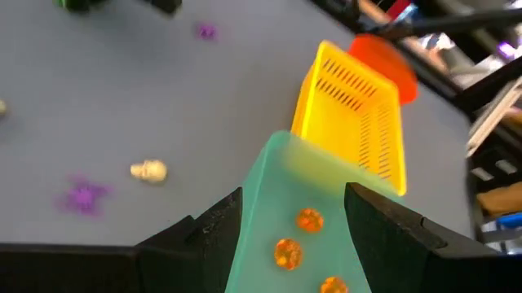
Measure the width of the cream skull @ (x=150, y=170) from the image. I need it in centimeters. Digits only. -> 1.6
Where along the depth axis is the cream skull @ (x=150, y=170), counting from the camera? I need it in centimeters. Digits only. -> 19.3
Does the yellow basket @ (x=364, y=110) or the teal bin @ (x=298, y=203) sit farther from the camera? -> yellow basket
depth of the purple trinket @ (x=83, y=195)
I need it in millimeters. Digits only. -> 174
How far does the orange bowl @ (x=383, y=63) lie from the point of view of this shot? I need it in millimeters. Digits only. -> 406
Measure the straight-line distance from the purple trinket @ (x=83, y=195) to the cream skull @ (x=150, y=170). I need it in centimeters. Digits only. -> 4.4
